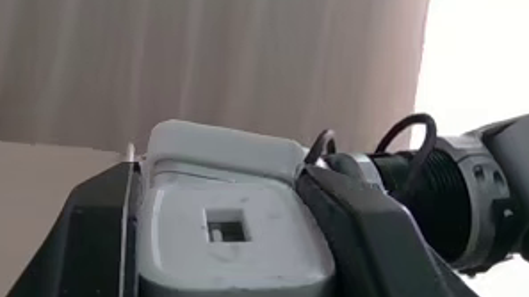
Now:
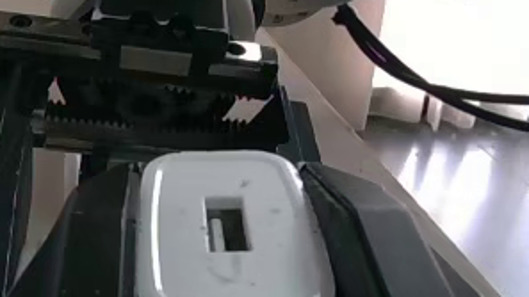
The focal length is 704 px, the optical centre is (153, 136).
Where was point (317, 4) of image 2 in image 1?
hidden
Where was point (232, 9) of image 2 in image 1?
out of view
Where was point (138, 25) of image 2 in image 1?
out of view
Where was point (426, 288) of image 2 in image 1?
on the gripper
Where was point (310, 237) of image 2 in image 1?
on the gripper
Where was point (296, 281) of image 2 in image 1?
on the gripper
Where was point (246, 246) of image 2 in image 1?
on the gripper
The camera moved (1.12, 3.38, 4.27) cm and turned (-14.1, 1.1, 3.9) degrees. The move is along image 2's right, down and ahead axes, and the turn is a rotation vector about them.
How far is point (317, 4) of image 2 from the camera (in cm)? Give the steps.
In image 1: hidden, so can't triangulate
Depth ≈ 29.5 cm
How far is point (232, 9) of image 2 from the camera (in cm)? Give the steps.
In image 1: out of view, so can't triangulate
Depth ≈ 20.2 cm
